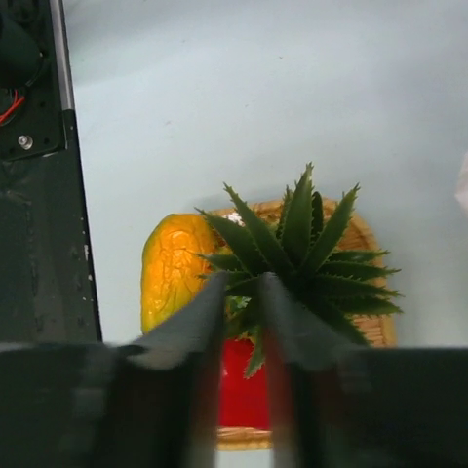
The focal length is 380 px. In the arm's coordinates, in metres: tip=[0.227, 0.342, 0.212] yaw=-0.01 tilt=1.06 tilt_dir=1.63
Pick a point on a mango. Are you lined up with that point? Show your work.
Mango: pixel (174, 268)
Where the gripper would land if lowered vertically: (276, 290)
Error right in the picture ≈ -0.072 m
Error up in the picture ≈ 0.016 m
Picture right, in the arm's axes = (cos(yaw), sin(yaw)) = (cos(-0.01), sin(-0.01)) = (1.000, -0.010)
Picture up, in the arm's axes = (-sin(yaw), cos(yaw)) = (0.010, 1.000)
Move = error right × picture right + error up × picture up = -0.072 × (1.000, -0.010) + 0.016 × (0.010, 1.000) = (-0.072, 0.017) m
New position = tip + move = (0.227, 0.342) + (-0.072, 0.017) = (0.155, 0.359) m
Length of the move = √((-0.072)² + 0.017²) = 0.074 m
Lined up (within 0.02 m)? 0.074 ≥ 0.02, so no
